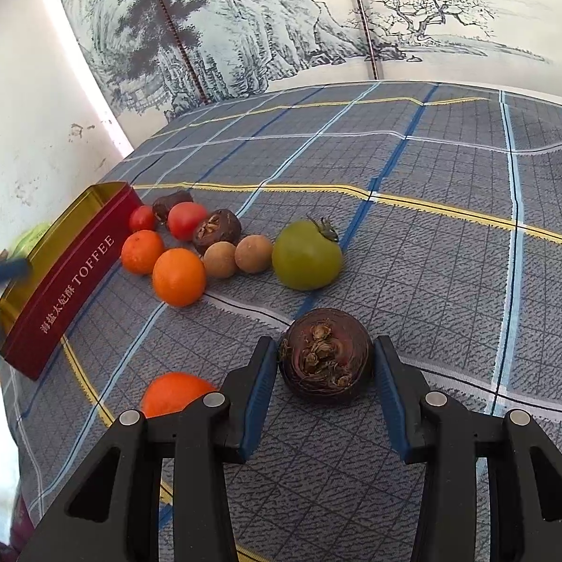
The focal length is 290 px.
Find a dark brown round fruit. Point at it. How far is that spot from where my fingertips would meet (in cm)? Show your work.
Where the fingertips would meet: at (325, 348), depth ≈ 12.9 cm
Dark brown round fruit: at (326, 355), depth ≈ 10.6 cm
Ahead = object depth - fingertip depth = 10.6 - 12.9 = -2.3 cm
Right of the fingertips ≈ 0.0 cm
Down from the fingertips ≈ -0.4 cm
Straight-line distance = sqrt(ahead^2 + right^2 + down^2) = sqrt((-2.3)^2 + 0.0^2 + (-0.4)^2) = 2.3 cm
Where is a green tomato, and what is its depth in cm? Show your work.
Location: (307, 255)
Opposite edges: (298, 220), (313, 290)
Apparent span = sqrt((313 - 298)^2 + (290 - 220)^2) = 72 px
Physical span ≈ 3.7 cm
Depth = focal length * physical span / apparent span = 290 * 3.7 / 72 = 14.9 cm
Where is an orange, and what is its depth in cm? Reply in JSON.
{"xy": [171, 392], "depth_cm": 9.8}
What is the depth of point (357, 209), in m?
0.195
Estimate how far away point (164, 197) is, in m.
0.233
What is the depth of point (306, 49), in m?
0.526
